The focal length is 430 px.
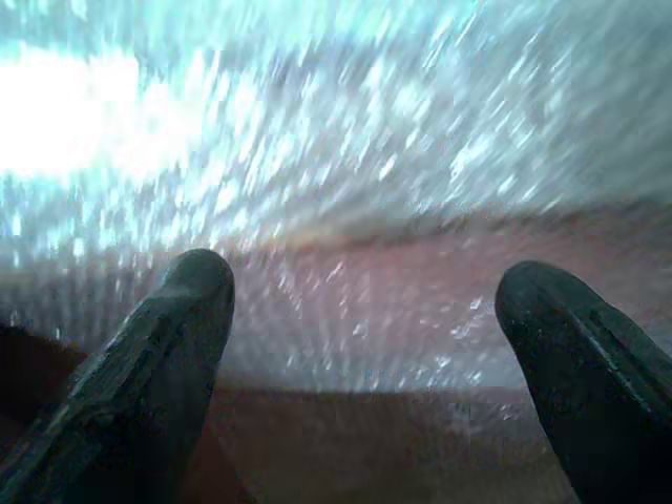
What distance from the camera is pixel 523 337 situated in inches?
3.62

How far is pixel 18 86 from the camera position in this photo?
10.8 cm

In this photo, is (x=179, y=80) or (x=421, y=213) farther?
(x=421, y=213)

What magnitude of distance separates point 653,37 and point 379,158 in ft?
0.265

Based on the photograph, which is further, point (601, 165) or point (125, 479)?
point (601, 165)

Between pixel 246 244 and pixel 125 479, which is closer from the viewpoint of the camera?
pixel 125 479

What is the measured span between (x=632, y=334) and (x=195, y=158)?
10.9 centimetres

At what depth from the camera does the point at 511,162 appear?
124mm

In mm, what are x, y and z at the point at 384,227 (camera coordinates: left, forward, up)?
(-15, 138, 8)

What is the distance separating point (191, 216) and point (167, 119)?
3.0cm

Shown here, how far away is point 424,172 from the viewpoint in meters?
0.123

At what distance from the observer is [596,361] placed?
0.223 ft

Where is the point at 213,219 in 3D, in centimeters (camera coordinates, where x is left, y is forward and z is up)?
(3.9, 13.0, 1.0)

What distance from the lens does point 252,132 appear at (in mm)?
115

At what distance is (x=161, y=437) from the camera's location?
0.066 metres

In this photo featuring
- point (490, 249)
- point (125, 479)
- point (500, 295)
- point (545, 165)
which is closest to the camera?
point (125, 479)

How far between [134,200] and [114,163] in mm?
12

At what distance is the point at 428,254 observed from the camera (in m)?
0.152

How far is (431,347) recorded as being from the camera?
197mm

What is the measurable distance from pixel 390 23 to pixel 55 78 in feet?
0.290

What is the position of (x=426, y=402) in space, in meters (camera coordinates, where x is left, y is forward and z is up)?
(-0.047, 0.227, -0.081)

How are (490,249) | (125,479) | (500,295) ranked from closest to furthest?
(125,479) < (500,295) < (490,249)

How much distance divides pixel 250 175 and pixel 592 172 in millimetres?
104
